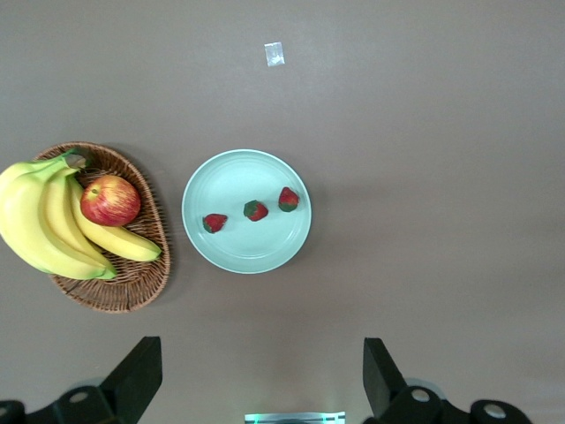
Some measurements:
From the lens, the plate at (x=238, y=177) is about 531 mm away.
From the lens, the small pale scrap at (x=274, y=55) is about 486 mm away.
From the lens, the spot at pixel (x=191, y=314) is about 601 mm away.
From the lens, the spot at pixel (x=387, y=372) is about 119 mm away.
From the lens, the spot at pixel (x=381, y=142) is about 517 mm away.
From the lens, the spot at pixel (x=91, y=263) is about 488 mm away.
